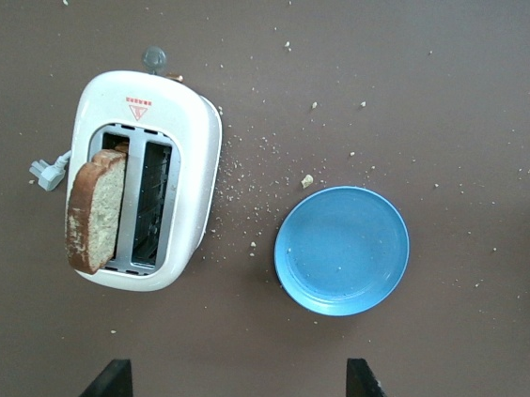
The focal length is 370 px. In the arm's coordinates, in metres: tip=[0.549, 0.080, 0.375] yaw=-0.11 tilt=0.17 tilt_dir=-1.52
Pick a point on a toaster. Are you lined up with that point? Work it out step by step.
Toaster: at (171, 129)
Spot straight below the gripper: (248, 205)
Error right in the picture ~ -0.069 m
Error up in the picture ~ 0.107 m
Picture right, in the arm's axes = (cos(yaw), sin(yaw)) = (cos(-0.11), sin(-0.11)) = (0.994, -0.110)
Picture up, in the arm's axes = (-sin(yaw), cos(yaw)) = (0.110, 0.994)
Move = error right * picture right + error up * picture up = -0.069 * (0.994, -0.110) + 0.107 * (0.110, 0.994) = (-0.057, 0.114) m
Target = tip + move = (0.549, 0.080) + (-0.057, 0.114) = (0.492, 0.194) m
Length of the move = sqrt((-0.057)**2 + 0.114**2) = 0.127 m
Lined up (within 0.02 m)? 0.127 >= 0.02, so no
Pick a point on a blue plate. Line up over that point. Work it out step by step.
Blue plate: at (342, 241)
Spot straight below the gripper: (248, 205)
Error right in the picture ~ 0.138 m
Error up in the picture ~ -0.057 m
Picture right, in the arm's axes = (cos(yaw), sin(yaw)) = (cos(-0.11), sin(-0.11)) = (0.994, -0.110)
Picture up, in the arm's axes = (-sin(yaw), cos(yaw)) = (0.110, 0.994)
Move = error right * picture right + error up * picture up = 0.138 * (0.994, -0.110) + (-0.057) * (0.110, 0.994) = (0.131, -0.072) m
Target = tip + move = (0.549, 0.080) + (0.131, -0.072) = (0.680, 0.008) m
Length of the move = sqrt(0.131**2 + (-0.072)**2) = 0.149 m
Already lined up (within 0.02 m)? 0.149 >= 0.02, so no
